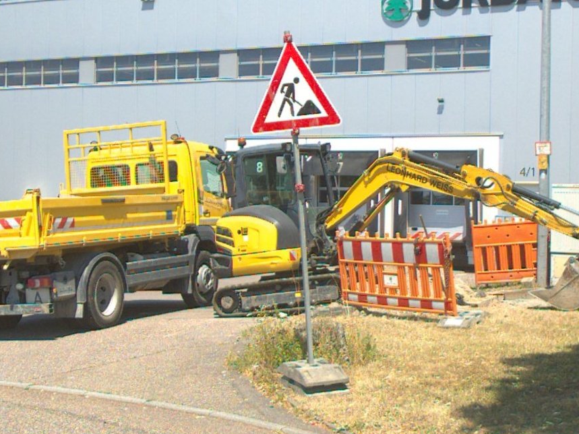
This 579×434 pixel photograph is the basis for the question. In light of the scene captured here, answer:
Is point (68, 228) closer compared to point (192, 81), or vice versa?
point (68, 228)

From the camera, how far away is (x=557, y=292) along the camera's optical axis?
1379 centimetres

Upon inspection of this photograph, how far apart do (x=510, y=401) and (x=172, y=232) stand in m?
9.92

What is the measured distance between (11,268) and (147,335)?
230cm

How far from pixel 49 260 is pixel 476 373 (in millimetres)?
7407

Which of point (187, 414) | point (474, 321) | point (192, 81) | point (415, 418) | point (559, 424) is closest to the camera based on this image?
point (559, 424)

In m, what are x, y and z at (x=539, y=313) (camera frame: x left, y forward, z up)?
(-3.08, 13.48, -1.14)

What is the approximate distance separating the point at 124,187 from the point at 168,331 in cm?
436

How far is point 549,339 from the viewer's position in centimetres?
1175

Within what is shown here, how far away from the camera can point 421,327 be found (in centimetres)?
1332

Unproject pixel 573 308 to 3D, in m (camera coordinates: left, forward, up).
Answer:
(-3.51, 13.51, -1.08)

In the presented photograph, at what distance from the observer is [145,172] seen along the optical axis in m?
18.4

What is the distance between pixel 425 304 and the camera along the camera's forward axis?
548 inches

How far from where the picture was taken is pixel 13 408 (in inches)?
382

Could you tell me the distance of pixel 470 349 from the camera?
11.2m

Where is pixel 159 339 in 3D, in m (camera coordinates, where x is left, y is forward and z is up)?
(1.67, 14.02, -1.50)

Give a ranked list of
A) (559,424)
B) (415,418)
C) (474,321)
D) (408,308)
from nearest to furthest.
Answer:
(559,424) → (415,418) → (474,321) → (408,308)

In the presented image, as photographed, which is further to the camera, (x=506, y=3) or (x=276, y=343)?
(x=506, y=3)

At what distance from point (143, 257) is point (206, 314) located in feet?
4.30

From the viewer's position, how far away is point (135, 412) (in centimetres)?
941

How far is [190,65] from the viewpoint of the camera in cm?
4718

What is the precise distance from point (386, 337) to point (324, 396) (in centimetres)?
371
